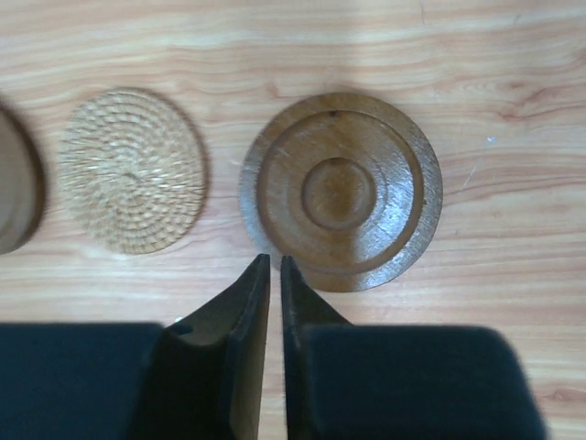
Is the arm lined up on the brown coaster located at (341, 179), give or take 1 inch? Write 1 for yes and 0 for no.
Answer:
0
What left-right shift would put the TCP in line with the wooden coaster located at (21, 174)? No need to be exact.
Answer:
Looks like 6 inches to the left.
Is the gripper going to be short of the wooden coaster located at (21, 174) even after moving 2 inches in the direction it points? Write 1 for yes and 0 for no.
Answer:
1
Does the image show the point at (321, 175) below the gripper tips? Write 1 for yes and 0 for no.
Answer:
0.
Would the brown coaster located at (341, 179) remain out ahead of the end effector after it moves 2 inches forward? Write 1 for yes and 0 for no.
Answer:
1
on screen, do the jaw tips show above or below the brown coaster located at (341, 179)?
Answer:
The jaw tips appear below the brown coaster located at (341, 179) in the picture.
